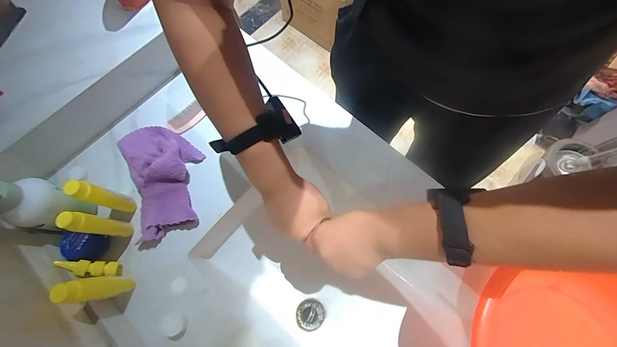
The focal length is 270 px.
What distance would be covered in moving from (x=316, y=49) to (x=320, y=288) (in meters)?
1.40

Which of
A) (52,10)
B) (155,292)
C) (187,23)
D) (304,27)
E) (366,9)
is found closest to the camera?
(187,23)

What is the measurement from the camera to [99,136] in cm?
60.8

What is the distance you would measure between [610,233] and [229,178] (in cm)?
52.2

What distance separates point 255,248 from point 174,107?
1.215 feet

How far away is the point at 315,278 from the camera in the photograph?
628 mm

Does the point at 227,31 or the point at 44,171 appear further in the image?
the point at 44,171

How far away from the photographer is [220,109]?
0.35 metres

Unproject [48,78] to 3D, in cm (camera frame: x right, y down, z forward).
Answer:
(-50.7, -18.6, 52.6)

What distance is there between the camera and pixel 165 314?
474mm

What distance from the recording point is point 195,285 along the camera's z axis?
0.50 metres

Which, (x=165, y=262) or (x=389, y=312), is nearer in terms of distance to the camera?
(x=165, y=262)

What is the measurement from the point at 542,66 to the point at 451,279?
0.38 metres

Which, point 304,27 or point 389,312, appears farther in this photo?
point 304,27

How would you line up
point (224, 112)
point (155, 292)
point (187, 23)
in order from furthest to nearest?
point (155, 292) → point (224, 112) → point (187, 23)

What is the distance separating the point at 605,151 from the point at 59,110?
1715 mm

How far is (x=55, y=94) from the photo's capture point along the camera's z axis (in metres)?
0.52

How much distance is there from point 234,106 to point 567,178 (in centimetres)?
35.6

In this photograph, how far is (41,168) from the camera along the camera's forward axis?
56.3 centimetres

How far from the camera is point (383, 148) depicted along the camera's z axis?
563 mm

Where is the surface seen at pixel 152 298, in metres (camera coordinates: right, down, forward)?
(-0.284, 0.227, 0.490)

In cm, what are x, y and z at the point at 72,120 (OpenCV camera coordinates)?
(-47.6, -10.6, 54.5)

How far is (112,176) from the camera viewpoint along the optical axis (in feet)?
1.87
